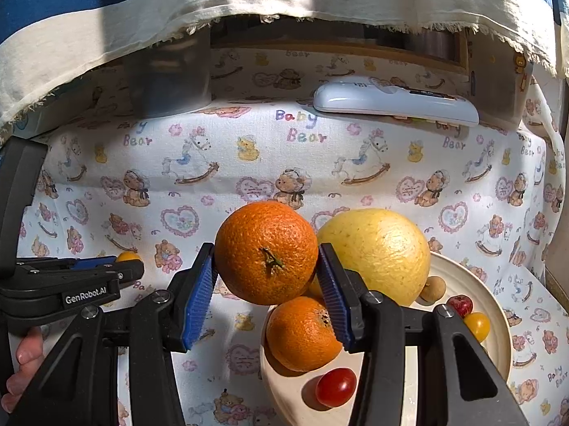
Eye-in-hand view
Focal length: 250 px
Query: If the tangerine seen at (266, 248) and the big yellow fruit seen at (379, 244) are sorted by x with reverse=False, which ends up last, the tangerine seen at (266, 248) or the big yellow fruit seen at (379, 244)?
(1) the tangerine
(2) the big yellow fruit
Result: 2
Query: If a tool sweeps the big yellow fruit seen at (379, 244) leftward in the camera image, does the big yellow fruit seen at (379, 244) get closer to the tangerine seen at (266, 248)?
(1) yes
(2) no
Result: 1
